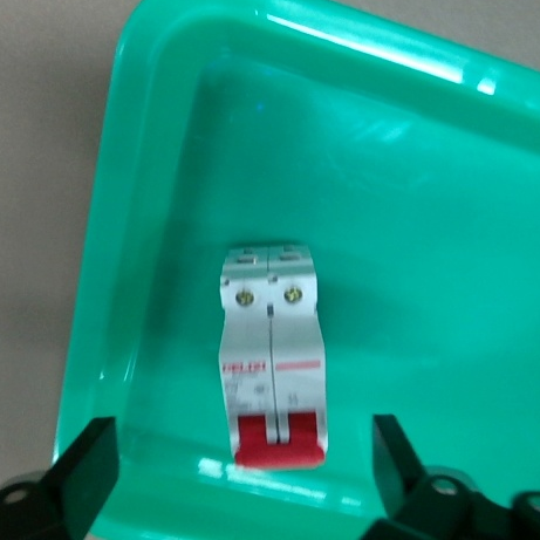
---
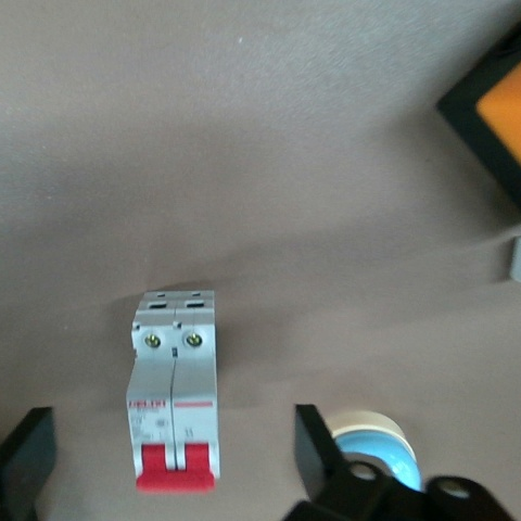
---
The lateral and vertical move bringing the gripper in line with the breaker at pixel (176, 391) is 0.000 m right and 0.005 m up.
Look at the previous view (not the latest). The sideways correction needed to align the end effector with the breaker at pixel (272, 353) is 0.010 m right.
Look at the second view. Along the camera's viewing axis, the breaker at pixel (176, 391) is 0.173 m out.
